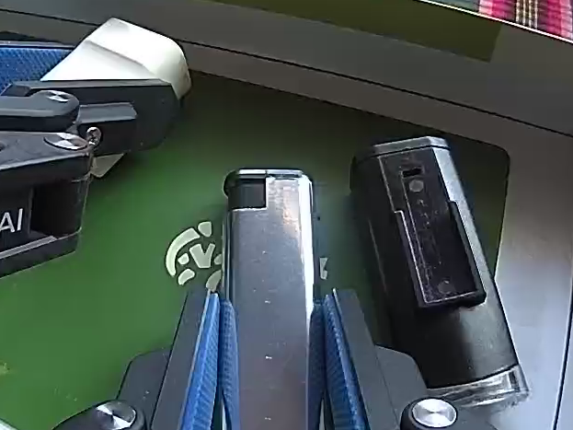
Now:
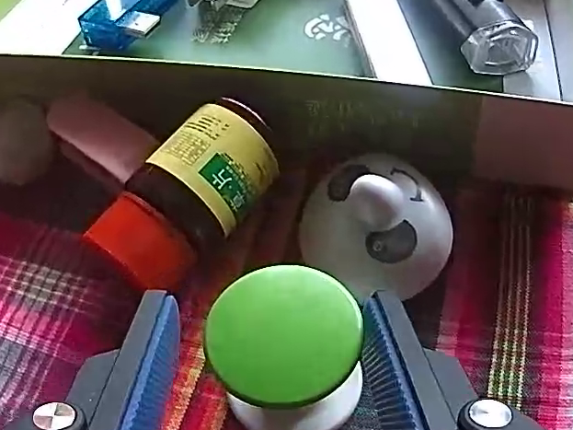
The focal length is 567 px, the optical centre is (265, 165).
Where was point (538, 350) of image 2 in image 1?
out of view
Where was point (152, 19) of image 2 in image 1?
out of view
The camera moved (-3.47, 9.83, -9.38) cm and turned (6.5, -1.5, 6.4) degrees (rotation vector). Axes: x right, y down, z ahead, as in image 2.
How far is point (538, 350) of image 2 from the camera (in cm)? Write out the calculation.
In image 1: out of view, so can't triangulate
Depth by eye: about 13.1 cm
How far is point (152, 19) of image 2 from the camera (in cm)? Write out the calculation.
In image 1: out of view, so can't triangulate
Depth by eye: about 23.3 cm
